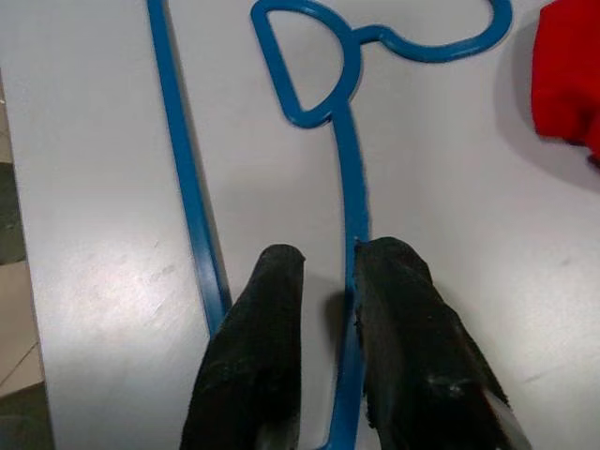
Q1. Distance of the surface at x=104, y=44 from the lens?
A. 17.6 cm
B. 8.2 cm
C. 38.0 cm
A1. A

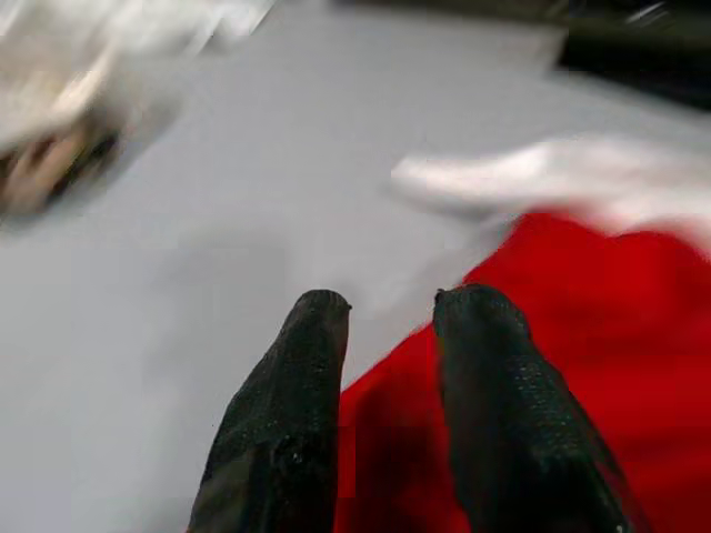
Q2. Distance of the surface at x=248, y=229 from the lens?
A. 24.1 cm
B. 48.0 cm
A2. A

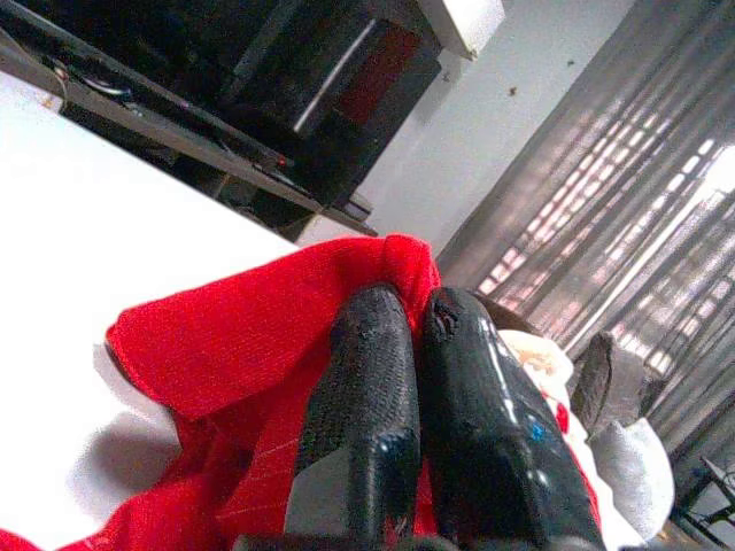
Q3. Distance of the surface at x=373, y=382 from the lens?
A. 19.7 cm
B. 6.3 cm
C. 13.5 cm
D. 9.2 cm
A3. B

